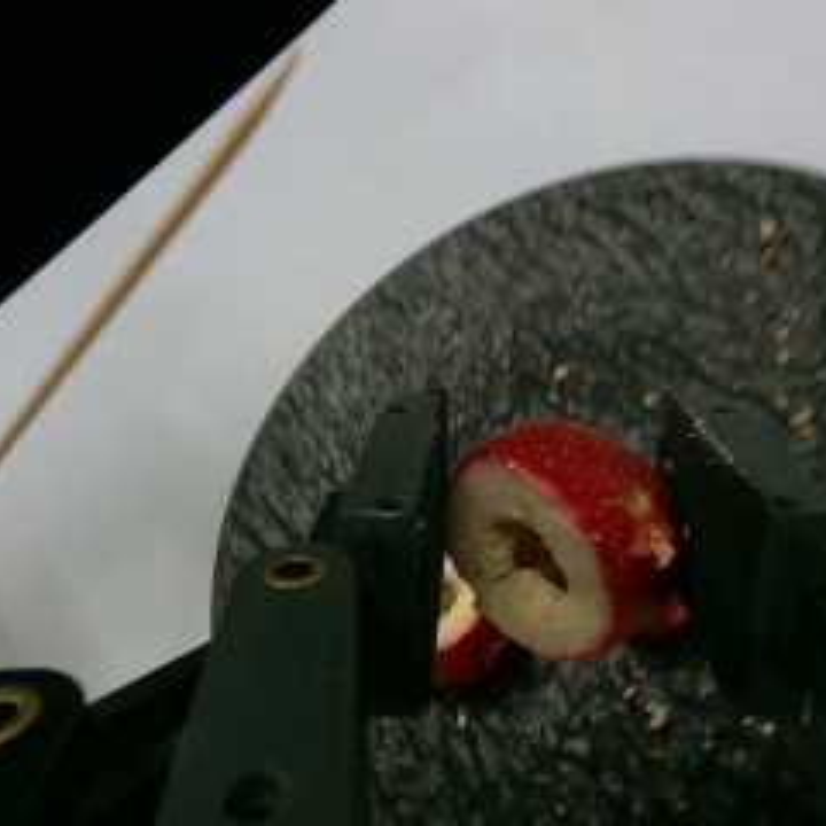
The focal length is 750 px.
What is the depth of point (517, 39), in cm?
37.2
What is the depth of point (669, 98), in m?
0.289
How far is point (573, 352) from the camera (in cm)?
21.8
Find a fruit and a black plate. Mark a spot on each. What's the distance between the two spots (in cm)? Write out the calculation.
Fruit: at (562, 535), depth ≈ 9.2 cm
Black plate: at (734, 280), depth ≈ 20.3 cm
Offset across the image ≈ 7.6 cm
Depth offset = 20.3 − 9.2 = 11.1 cm
Total distance = √(offset across the image² + depth offset²) = √(7.6² + 11.1²) = 13.5 cm
